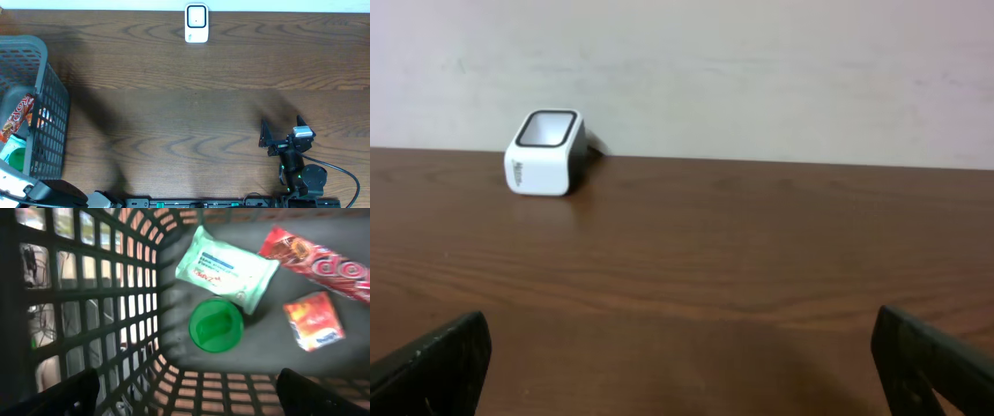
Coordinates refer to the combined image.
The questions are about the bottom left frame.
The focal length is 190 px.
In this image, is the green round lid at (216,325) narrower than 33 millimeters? No.
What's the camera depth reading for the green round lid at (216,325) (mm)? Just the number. 222
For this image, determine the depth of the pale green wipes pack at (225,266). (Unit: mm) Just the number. 266
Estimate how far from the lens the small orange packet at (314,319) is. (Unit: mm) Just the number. 258
